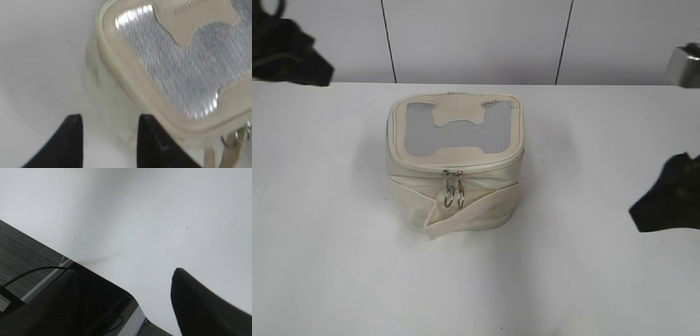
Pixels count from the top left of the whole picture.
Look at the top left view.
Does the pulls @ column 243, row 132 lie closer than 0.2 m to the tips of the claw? No.
